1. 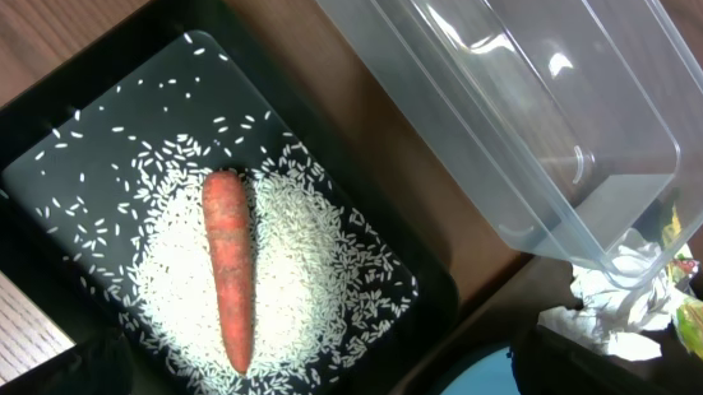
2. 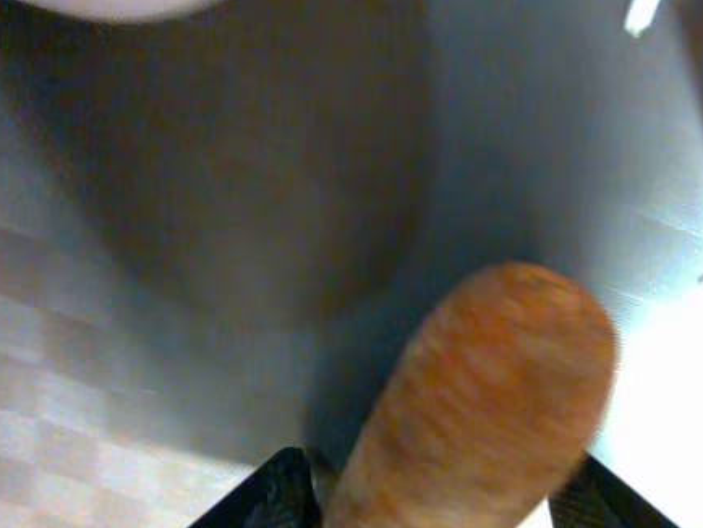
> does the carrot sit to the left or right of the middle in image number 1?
left
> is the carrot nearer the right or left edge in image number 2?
right
